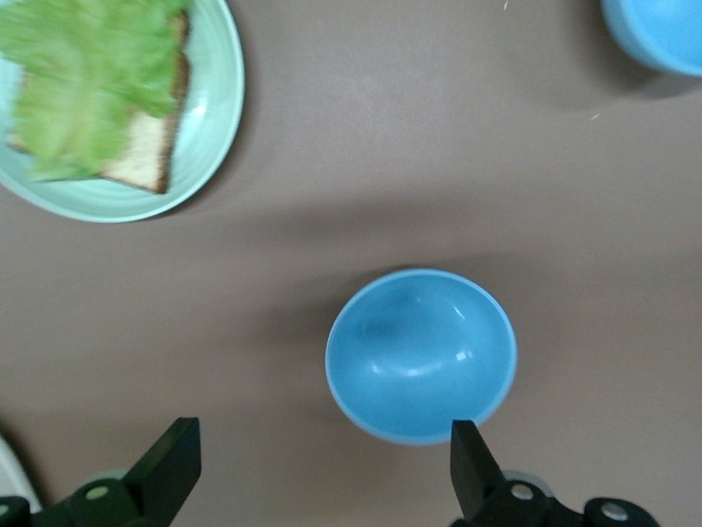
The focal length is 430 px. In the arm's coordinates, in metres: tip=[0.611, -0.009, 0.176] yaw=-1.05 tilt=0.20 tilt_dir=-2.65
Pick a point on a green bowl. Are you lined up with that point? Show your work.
Green bowl: pixel (213, 48)
Where the gripper would land: (342, 282)
Gap right in the image ≈ -0.083 m
Gap up in the image ≈ 0.170 m
Image right, in the arm's axes = (cos(yaw), sin(yaw)) = (cos(-1.05), sin(-1.05)) = (0.498, -0.867)
Image up, in the arm's axes = (-sin(yaw), cos(yaw)) = (0.867, 0.498)
Move = gap right · image right + gap up · image up = -0.083 · (0.498, -0.867) + 0.170 · (0.867, 0.498) = (0.106, 0.157) m
Goal = tip + move = (0.611, -0.009) + (0.106, 0.157) = (0.717, 0.148) m
Length of the move = √(0.106² + 0.157²) = 0.189 m
Lined up (within 0.02 m)? 0.189 ≥ 0.02, so no
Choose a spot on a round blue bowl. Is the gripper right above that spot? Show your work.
Round blue bowl: pixel (422, 343)
Where the gripper would land: (342, 282)
Gap right in the image ≈ 0.063 m
Gap up in the image ≈ -0.047 m
Image right, in the arm's axes = (cos(yaw), sin(yaw)) = (cos(-1.05), sin(-1.05)) = (0.498, -0.867)
Image up, in the arm's axes = (-sin(yaw), cos(yaw)) = (0.867, 0.498)
Move = gap right · image right + gap up · image up = 0.063 · (0.498, -0.867) + (-0.047) · (0.867, 0.498) = (-0.009, -0.078) m
Goal = tip + move = (0.611, -0.009) + (-0.009, -0.078) = (0.602, -0.087) m
Length of the move = √((-0.009)² + (-0.078)²) = 0.079 m
Lined up (within 0.02 m)? 0.079 ≥ 0.02, so no
